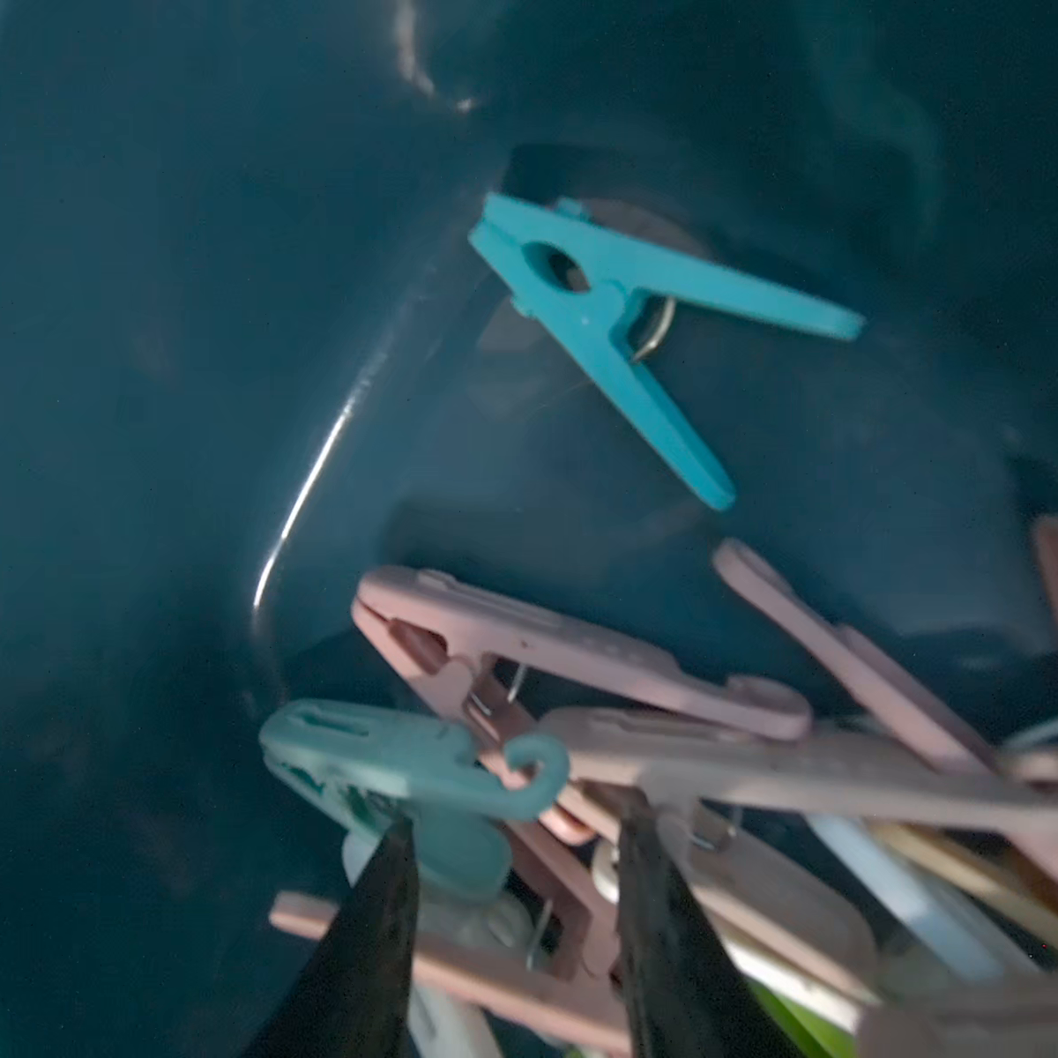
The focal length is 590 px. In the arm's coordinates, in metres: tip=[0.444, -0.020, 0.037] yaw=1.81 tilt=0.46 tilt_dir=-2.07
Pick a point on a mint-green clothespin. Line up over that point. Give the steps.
Mint-green clothespin: at (376, 765)
Spot straight below the gripper: (517, 827)
Offset right in the image ≈ -0.022 m
Offset up in the image ≈ 0.012 m
Image right, in the arm's axes = (cos(yaw), sin(yaw)) = (cos(1.81), sin(1.81)) = (-0.237, 0.972)
Image up, in the arm's axes = (-sin(yaw), cos(yaw)) = (-0.972, -0.237)
Move = offset right × image right + offset up × image up = -0.022 × (-0.237, 0.972) + 0.012 × (-0.972, -0.237) = (-0.006, -0.024) m
Target = tip + move = (0.444, -0.020) + (-0.006, -0.024) = (0.438, -0.044) m
Distance to move = √((-0.006)² + (-0.024)²) = 0.025 m
Lined up before the move (within 0.02 m)? 0.025 ≥ 0.02, so no
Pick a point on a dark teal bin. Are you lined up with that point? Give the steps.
Dark teal bin: at (212, 394)
Spot straight below the gripper: (517, 827)
Offset right in the image ≈ -0.045 m
Offset up in the image ≈ 0.069 m
Image right, in the arm's axes = (cos(yaw), sin(yaw)) = (cos(1.81), sin(1.81)) = (-0.237, 0.972)
Image up, in the arm's axes = (-sin(yaw), cos(yaw)) = (-0.972, -0.237)
Move = offset right × image right + offset up × image up = -0.045 × (-0.237, 0.972) + 0.069 × (-0.972, -0.237) = (-0.056, -0.060) m
Target = tip + move = (0.444, -0.020) + (-0.056, -0.060) = (0.388, -0.080) m
Distance to move = √((-0.056)² + (-0.060)²) = 0.082 m
Lined up (within 0.02 m)? 0.082 ≥ 0.02, so no
